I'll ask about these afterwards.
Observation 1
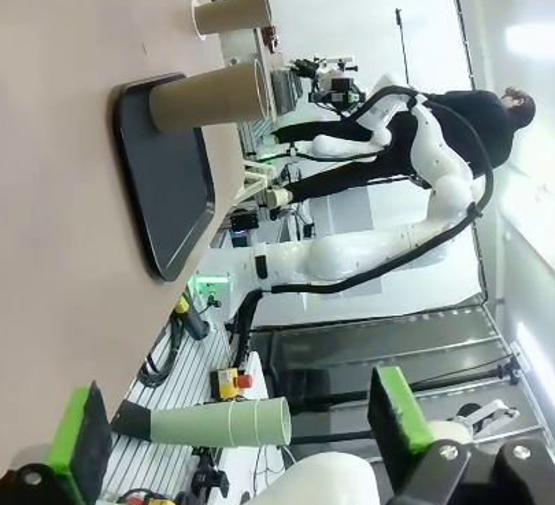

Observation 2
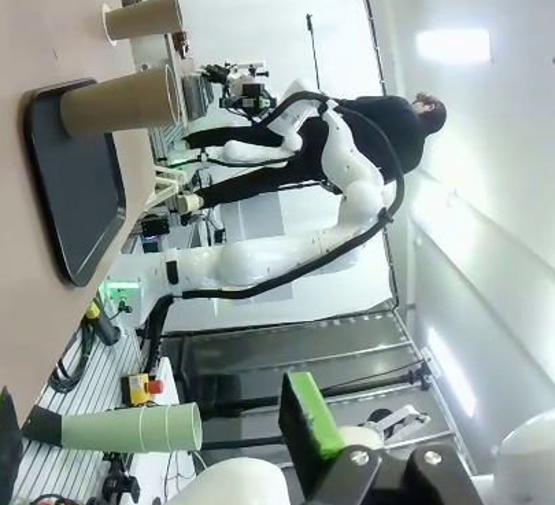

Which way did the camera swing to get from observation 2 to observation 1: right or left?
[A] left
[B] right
[A]
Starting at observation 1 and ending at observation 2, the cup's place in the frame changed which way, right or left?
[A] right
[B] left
[B]
